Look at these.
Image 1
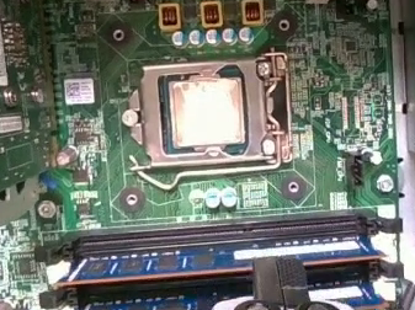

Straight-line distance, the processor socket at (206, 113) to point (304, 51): 0.054 m.
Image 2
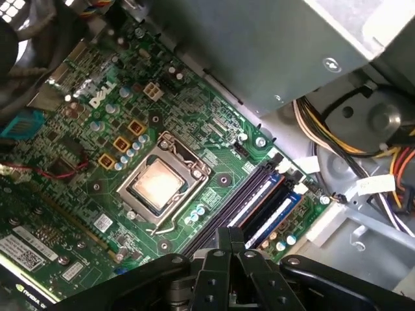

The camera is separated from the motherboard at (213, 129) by 0.211 m.
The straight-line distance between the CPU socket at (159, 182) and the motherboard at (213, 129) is 0.062 m.
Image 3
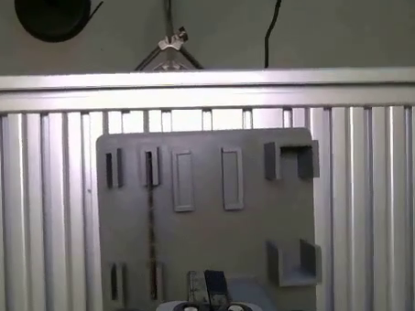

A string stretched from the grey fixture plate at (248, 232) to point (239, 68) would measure 0.896 m.
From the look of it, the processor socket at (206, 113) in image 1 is 0.219 m from the camera.
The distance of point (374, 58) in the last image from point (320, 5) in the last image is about 0.239 m.
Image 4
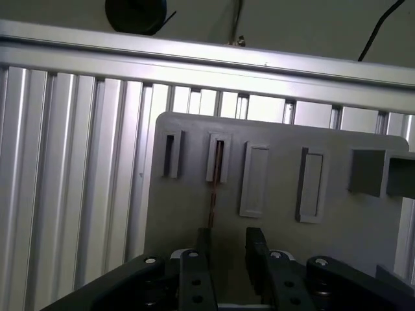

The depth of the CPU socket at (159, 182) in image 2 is 0.207 m.
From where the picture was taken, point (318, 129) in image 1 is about 0.224 m away.
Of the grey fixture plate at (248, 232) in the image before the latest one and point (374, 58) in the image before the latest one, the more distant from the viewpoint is point (374, 58) in the image before the latest one.
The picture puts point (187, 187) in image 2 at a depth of 0.209 m.
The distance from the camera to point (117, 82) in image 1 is 0.223 m.
